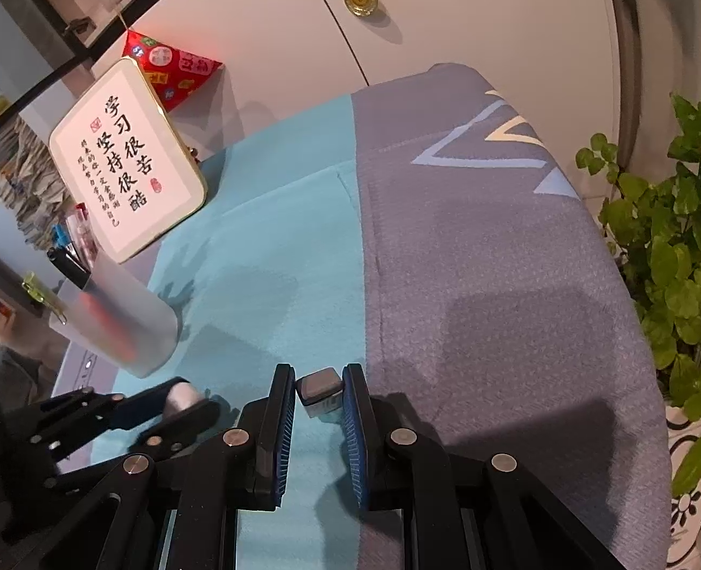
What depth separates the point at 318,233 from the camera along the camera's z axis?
0.25 metres

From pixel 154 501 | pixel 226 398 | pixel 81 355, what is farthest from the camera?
pixel 81 355

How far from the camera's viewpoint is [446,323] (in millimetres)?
171

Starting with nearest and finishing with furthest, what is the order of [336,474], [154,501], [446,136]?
[154,501] < [336,474] < [446,136]

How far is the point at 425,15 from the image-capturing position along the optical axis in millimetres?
415

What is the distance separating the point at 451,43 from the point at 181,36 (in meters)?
0.50

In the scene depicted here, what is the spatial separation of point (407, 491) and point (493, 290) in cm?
12.9

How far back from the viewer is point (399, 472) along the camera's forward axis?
72 millimetres

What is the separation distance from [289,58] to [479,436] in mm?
631

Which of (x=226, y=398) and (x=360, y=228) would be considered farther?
(x=360, y=228)

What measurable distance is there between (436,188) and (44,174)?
1.26 metres

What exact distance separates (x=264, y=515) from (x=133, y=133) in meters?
0.42

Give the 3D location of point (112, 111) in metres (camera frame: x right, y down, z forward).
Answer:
(-0.298, -0.226, 0.301)

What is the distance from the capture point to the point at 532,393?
131 mm

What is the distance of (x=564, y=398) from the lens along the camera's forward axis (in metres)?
0.12

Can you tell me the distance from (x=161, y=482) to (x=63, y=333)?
206mm

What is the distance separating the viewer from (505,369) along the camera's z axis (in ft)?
0.47

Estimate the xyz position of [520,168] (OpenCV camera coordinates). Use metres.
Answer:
(0.126, -0.084, 0.210)

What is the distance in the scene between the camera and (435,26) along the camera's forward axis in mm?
430

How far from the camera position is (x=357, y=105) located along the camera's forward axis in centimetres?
36.8

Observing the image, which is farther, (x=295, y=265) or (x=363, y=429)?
(x=295, y=265)

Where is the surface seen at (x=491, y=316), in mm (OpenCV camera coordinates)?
(74, 16, 162)

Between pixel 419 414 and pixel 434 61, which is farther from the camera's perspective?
pixel 434 61
